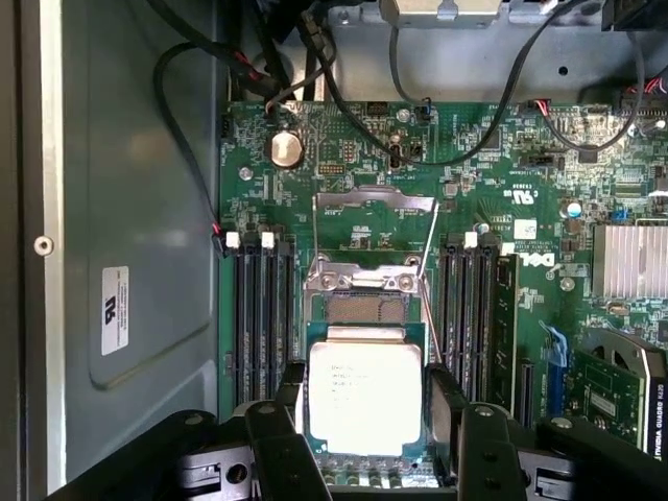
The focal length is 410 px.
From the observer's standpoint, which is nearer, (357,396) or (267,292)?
(357,396)

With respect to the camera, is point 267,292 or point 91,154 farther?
point 267,292

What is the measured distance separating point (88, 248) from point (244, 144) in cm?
14.0

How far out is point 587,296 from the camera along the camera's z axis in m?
0.245

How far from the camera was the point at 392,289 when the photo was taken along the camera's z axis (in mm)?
243

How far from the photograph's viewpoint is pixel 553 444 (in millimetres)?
95

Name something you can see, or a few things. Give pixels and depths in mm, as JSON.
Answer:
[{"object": "open socket", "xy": [359, 305], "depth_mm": 245}, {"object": "cpu", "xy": [365, 392], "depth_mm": 143}]

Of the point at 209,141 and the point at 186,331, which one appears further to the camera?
the point at 209,141

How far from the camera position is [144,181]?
0.164 meters

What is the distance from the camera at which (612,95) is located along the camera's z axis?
24.0 centimetres

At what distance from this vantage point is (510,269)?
22.0cm

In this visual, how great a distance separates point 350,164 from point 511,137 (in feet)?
0.320

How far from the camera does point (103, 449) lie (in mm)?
139

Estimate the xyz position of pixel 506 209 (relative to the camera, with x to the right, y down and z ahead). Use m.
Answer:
(0.104, -0.027, 0.245)

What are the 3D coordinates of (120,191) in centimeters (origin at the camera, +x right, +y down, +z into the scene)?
(-7.6, -2.3, 14.6)

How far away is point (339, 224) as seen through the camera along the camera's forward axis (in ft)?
0.817

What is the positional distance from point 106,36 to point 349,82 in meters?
0.155

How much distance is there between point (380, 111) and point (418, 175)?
44mm
